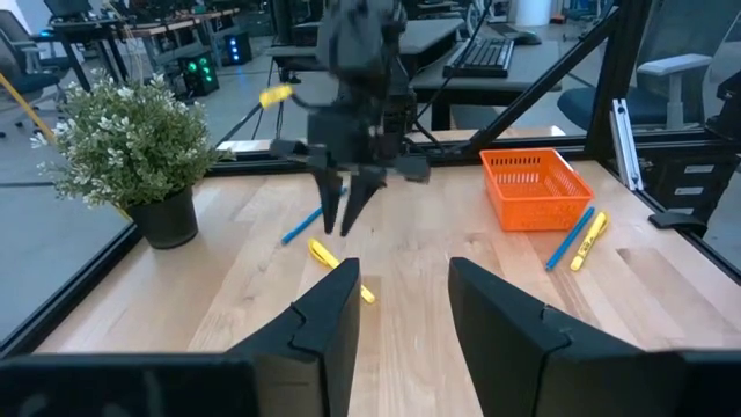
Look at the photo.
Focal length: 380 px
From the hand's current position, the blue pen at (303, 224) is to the left.
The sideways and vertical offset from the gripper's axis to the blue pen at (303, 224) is 0.110 m to the left and 0.143 m down.
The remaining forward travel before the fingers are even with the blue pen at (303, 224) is 0.398 m.
